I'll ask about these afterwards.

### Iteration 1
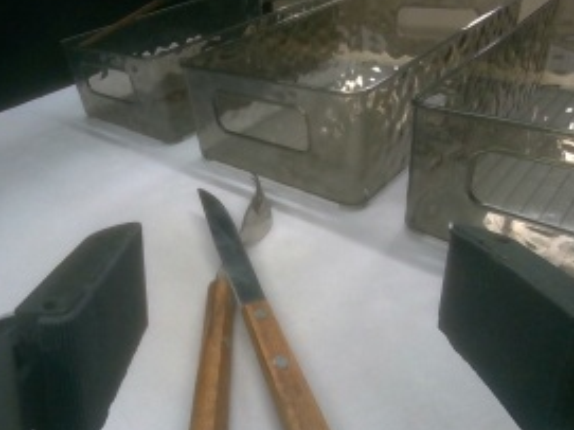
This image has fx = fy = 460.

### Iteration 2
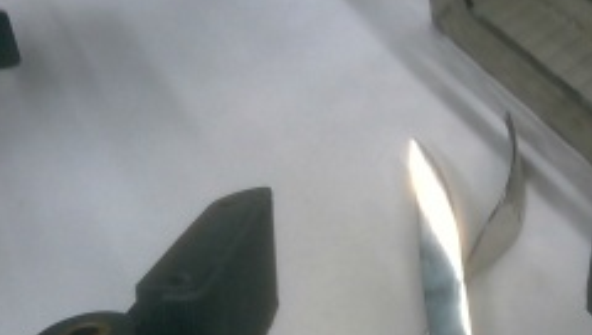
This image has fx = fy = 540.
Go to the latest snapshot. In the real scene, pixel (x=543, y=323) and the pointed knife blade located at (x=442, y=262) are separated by forty-one millimetres, point to point.

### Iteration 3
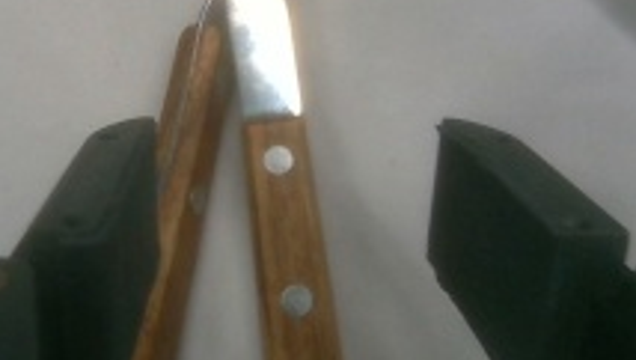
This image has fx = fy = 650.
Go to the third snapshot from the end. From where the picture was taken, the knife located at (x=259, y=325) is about two hundred three millimetres away.
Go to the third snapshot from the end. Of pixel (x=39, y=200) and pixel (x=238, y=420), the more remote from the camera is pixel (x=39, y=200).
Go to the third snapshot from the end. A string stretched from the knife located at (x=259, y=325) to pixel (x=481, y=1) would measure three hundred seventy-six millimetres.
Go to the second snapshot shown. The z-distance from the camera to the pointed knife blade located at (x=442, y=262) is one hundred ninety-one millimetres.
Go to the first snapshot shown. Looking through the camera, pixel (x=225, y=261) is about two hundred forty-one millimetres away.
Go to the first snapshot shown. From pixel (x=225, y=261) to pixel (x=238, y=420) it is eighty-four millimetres.
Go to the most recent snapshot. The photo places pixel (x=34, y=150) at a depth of one hundred forty-five millimetres.
